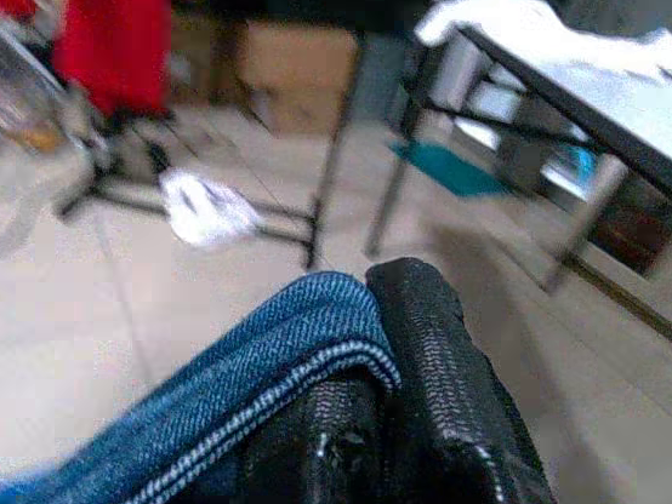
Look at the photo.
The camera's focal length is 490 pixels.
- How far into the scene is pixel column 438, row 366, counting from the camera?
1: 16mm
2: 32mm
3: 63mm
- 3
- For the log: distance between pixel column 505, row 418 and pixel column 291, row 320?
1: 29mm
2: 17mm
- 1
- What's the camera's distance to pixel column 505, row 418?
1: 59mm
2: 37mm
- 1
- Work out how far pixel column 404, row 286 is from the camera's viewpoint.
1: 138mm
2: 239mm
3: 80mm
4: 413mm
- 3
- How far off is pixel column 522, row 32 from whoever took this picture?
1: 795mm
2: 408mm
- 1
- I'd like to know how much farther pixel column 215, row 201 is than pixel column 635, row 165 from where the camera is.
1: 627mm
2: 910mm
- 2
